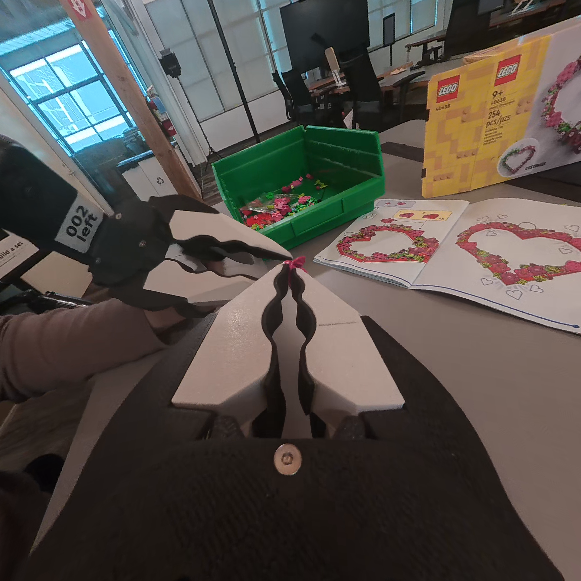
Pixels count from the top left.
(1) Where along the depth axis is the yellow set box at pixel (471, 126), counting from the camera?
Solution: About 28.5 cm
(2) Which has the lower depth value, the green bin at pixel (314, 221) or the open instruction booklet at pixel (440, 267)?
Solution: The open instruction booklet
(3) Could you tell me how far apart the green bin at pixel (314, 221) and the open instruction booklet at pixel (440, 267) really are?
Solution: About 16.2 cm
